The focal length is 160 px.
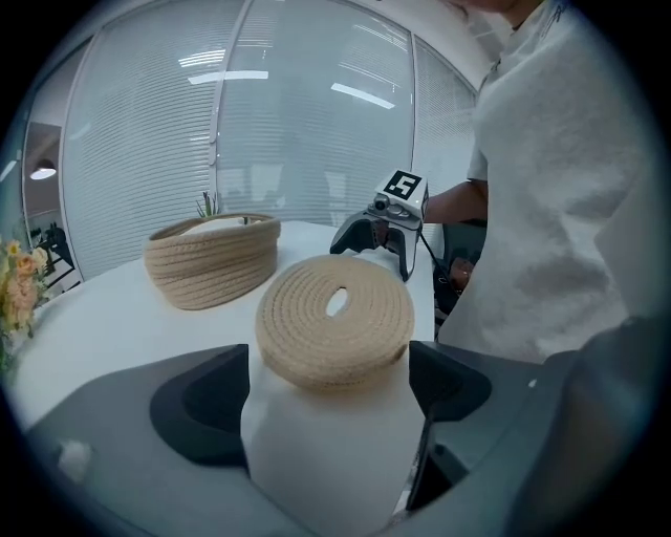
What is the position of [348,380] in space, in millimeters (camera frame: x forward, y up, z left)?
(98, -79, -9)

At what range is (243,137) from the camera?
1.658 feet

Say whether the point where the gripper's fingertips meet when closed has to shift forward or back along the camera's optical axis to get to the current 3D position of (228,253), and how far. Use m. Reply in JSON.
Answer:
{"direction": "forward", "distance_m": 0.044}

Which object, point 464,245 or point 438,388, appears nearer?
point 438,388

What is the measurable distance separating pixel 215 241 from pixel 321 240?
1.082ft

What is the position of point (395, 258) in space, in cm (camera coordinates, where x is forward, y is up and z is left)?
(35.1, 2.2, -13.8)

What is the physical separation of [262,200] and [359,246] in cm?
56.4

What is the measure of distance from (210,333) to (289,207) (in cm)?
69.5

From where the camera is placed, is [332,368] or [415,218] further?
[415,218]

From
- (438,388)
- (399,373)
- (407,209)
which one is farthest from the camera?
(407,209)

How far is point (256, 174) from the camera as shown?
1.955ft

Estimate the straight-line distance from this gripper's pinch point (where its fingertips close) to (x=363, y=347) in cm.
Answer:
1.9

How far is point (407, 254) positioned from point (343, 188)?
0.68 metres

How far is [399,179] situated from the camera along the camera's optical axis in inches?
9.92

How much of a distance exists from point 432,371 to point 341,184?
0.85 m

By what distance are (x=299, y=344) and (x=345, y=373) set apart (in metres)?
0.04

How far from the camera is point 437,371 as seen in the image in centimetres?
7.0

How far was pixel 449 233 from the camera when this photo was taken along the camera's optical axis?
1.08m

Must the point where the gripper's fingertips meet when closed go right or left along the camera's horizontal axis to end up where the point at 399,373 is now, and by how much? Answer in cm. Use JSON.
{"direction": "right", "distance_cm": 5.1}

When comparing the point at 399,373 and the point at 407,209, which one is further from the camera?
the point at 407,209

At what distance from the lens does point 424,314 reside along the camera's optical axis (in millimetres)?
187

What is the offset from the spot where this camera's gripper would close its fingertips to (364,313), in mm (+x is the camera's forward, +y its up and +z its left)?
(45, 8, -21)

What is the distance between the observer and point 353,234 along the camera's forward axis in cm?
30.7

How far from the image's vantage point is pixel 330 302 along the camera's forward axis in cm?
18.0

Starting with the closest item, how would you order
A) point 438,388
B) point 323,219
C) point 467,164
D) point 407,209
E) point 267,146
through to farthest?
1. point 438,388
2. point 407,209
3. point 267,146
4. point 323,219
5. point 467,164

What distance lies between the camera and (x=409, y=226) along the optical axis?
9.97 inches

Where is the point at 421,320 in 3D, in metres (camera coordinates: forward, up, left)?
(0.176, -0.065, -0.106)
